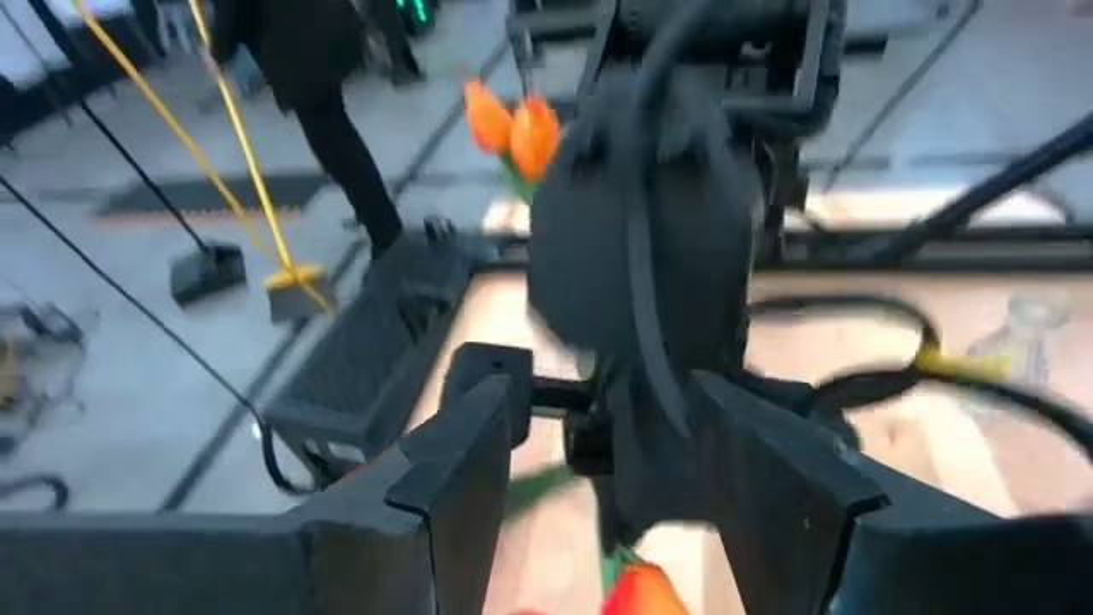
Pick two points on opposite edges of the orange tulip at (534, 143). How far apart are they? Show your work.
Real size ≈ 4.9 cm
Opposite edges: (531, 179), (540, 98)
Size in the image = √((540 − 531)² + (179 − 98)²) = 81 px
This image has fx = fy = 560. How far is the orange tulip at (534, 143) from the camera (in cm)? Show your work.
Depth = focal length × real size / size in the image = 560 × 4.9 / 81 = 33.9 cm
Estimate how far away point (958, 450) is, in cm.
46.8
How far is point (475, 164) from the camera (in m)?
2.857
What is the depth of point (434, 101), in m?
3.575
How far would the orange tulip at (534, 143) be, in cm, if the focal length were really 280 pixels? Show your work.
Depth = focal length × real size / size in the image = 280 × 4.9 / 81 = 16.9 cm
